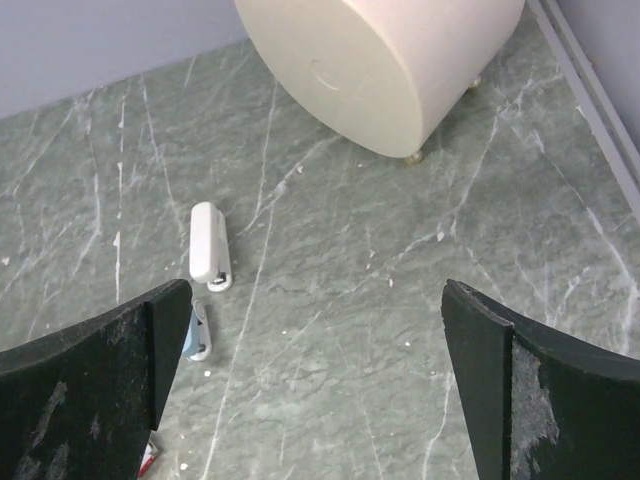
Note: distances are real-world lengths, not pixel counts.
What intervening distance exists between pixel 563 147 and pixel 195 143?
1.539 ft

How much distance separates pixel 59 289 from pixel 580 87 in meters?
0.702

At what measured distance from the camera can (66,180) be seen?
0.646m

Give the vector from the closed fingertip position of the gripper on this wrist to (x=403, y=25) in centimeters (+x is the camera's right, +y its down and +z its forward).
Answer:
(6.4, -17.9, 17.3)

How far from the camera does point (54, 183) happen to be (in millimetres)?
650

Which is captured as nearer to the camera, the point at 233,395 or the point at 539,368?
the point at 539,368

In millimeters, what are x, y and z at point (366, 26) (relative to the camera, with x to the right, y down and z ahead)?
(34, -157, 317)

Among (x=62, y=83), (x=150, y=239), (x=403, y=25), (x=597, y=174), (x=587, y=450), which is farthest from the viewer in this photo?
(x=62, y=83)

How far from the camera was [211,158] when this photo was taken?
1.950 feet

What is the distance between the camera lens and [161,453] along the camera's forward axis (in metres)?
0.467

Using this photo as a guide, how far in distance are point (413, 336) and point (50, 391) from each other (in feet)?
1.316

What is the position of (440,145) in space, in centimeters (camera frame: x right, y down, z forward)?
(14.5, -11.4, 51.8)

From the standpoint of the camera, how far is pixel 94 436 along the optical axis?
0.094 m

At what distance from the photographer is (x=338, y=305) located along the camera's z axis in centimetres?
47.8

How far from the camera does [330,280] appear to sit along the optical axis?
19.30 inches

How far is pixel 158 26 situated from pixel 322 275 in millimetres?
441

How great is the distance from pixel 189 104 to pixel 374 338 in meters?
0.433

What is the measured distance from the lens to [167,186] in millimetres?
596

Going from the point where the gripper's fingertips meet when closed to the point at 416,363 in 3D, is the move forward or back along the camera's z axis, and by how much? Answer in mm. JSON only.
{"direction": "forward", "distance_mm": 287}

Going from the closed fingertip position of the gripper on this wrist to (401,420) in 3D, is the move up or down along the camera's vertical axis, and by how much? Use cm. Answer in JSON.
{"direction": "down", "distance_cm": 15.8}

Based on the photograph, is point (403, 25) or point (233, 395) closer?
point (403, 25)

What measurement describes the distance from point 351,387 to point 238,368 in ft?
0.418

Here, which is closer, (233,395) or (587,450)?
(587,450)

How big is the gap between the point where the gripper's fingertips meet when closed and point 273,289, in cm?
36.0

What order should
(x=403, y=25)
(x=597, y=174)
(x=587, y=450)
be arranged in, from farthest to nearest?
(x=597, y=174) > (x=403, y=25) > (x=587, y=450)

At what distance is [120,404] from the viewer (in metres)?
0.106

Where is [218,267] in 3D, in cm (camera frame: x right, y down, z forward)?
(-11.5, 3.1, 49.4)
